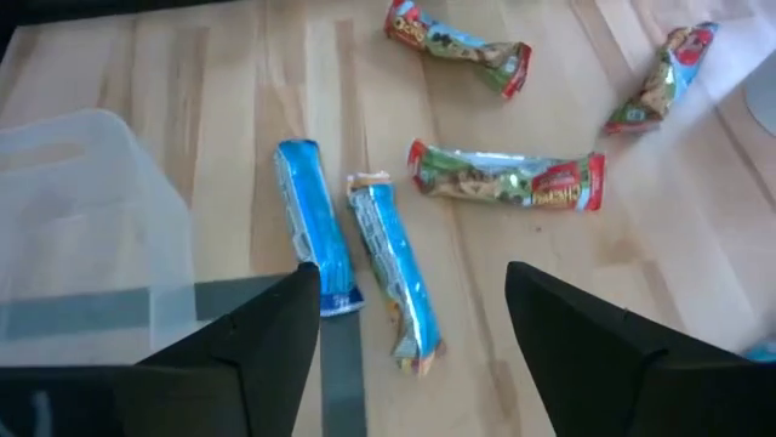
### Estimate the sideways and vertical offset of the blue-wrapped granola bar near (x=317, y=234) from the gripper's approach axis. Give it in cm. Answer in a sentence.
Shift 5.3 centimetres left and 4.0 centimetres down.

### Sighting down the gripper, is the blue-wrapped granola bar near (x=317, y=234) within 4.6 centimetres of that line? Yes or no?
no

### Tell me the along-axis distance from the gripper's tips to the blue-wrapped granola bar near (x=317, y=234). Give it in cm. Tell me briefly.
About 13.0 centimetres, forward only.

